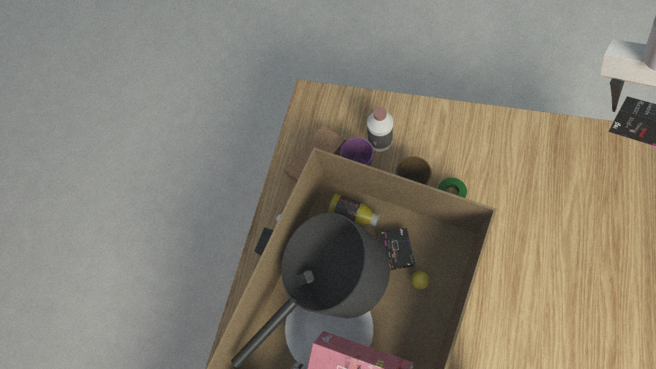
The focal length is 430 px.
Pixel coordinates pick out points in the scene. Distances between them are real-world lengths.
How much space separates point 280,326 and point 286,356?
0.215ft

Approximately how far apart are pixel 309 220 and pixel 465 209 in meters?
0.329

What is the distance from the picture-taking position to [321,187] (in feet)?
3.572

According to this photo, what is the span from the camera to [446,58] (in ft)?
6.729

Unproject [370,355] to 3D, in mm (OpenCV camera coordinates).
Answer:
(76, 305, 765)

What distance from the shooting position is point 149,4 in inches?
95.67

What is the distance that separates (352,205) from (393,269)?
0.173 meters

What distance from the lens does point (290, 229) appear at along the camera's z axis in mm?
968

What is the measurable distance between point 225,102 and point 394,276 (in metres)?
1.436

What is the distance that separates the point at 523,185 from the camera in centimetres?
103.4

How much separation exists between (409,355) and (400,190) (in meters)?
0.354

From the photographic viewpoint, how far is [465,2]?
2168mm

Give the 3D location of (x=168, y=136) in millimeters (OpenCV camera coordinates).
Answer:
(-772, -231, 2069)

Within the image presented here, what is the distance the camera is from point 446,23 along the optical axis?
2.133 meters

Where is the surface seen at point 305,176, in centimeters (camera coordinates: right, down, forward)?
(-4.9, -1.9, 94.4)

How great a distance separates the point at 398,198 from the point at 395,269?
0.538 ft

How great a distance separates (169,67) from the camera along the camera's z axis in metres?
2.234

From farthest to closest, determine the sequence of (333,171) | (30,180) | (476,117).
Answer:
(30,180) > (476,117) > (333,171)

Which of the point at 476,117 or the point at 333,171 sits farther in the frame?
the point at 476,117

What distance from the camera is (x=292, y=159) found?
1136 millimetres

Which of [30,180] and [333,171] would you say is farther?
[30,180]

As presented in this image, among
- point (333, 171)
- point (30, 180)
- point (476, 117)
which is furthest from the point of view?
point (30, 180)
